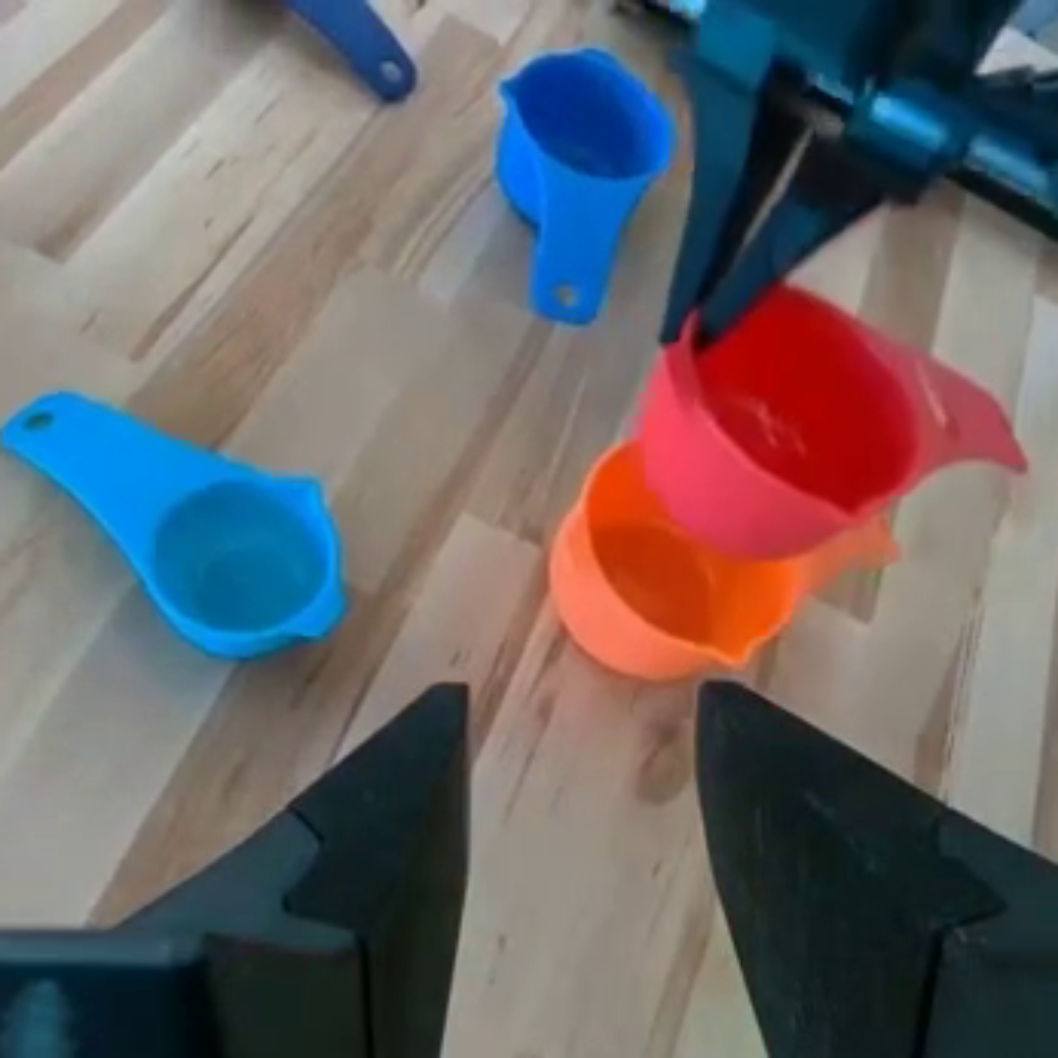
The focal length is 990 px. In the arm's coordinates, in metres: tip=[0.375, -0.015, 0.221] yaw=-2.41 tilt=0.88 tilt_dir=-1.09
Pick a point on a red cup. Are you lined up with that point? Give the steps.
Red cup: at (799, 417)
Where the gripper would land, going straight down: (324, 963)
Offset right in the picture ≈ 0.119 m
Offset up in the picture ≈ 0.152 m
Picture right, in the arm's axes = (cos(yaw), sin(yaw)) = (cos(-2.41), sin(-2.41)) = (-0.744, -0.668)
Picture up, in the arm's axes = (-sin(yaw), cos(yaw)) = (0.668, -0.744)
Move = offset right × picture right + offset up × picture up = 0.119 × (-0.744, -0.668) + 0.152 × (0.668, -0.744) = (0.013, -0.193) m
Goal = tip + move = (0.375, -0.015) + (0.013, -0.193) = (0.388, -0.208) m
Distance to move = √(0.013² + (-0.193)²) = 0.193 m
Lined up (within 0.02 m)? 0.193 ≥ 0.02, so no
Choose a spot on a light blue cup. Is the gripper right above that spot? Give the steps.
Light blue cup: at (224, 530)
Where the gripper would land, going straight down: (324, 963)
Offset right in the picture ≈ -0.049 m
Offset up in the picture ≈ 0.135 m
Picture right, in the arm's axes = (cos(yaw), sin(yaw)) = (cos(-2.41), sin(-2.41)) = (-0.744, -0.668)
Picture up, in the arm's axes = (-sin(yaw), cos(yaw)) = (0.668, -0.744)
Move = offset right × picture right + offset up × picture up = -0.049 × (-0.744, -0.668) + 0.135 × (0.668, -0.744) = (0.127, -0.068) m
Goal = tip + move = (0.375, -0.015) + (0.127, -0.068) = (0.502, -0.083) m
Distance to move = √(0.127² + (-0.068)²) = 0.144 m
Lined up (within 0.02 m)? 0.144 ≥ 0.02, so no
